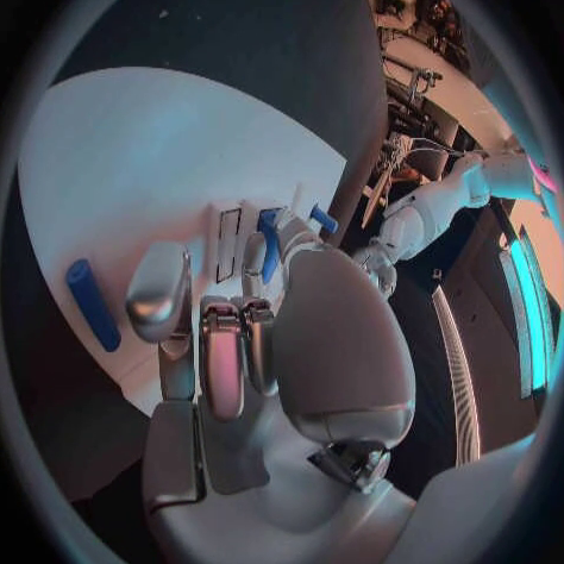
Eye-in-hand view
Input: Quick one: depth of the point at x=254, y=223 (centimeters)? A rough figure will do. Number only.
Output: 13
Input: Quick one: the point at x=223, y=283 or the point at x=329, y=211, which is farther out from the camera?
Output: point at x=329, y=211
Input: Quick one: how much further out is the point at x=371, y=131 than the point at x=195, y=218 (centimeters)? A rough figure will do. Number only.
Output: 21
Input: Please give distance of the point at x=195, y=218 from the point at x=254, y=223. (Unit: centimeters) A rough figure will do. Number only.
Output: 5
